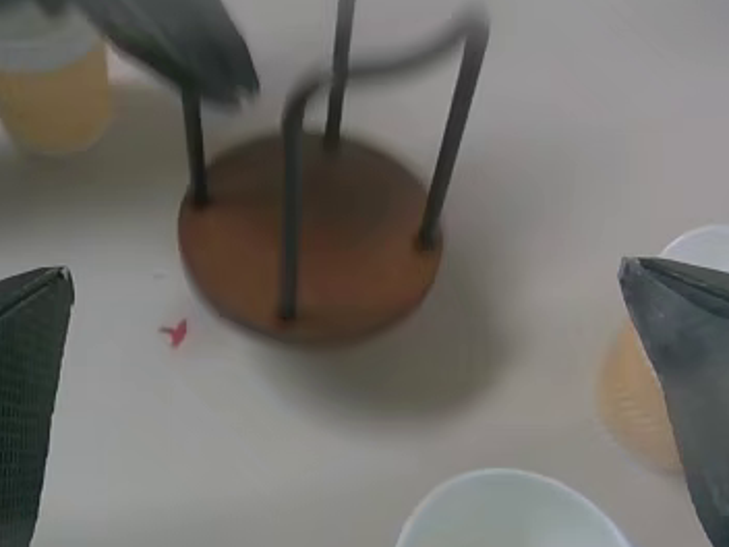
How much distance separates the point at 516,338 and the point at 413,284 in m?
0.078

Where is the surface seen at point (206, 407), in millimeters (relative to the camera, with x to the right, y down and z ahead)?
(-63, 53, 327)

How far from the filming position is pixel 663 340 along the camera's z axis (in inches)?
3.84

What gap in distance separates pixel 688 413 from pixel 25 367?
7.0 centimetres

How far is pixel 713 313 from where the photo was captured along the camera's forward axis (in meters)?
0.088

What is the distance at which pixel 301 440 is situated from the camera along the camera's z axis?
326 millimetres

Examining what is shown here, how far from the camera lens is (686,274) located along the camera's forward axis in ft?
0.318

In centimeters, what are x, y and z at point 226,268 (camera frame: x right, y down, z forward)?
(-5.0, -0.2, 29.7)

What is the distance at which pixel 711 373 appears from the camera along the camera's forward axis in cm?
8.8

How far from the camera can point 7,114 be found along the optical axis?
1.166ft

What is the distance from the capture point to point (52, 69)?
0.327 meters

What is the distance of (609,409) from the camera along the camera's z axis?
35.1 cm

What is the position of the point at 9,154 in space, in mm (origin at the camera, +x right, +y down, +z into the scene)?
(-171, -57, 378)

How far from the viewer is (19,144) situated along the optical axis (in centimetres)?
37.4
